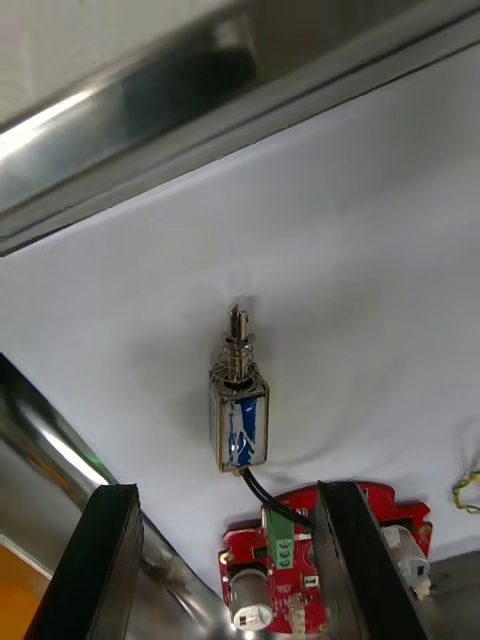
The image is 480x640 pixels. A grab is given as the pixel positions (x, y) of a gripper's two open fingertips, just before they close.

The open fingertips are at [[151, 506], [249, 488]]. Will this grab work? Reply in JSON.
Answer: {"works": false, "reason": "misses"}

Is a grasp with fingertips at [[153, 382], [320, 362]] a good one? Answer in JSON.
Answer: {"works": true}

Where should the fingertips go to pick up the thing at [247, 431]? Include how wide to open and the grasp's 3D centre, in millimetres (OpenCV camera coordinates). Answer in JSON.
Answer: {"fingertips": [[175, 388], [300, 379]], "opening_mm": 38, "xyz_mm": [3, 23, 120]}

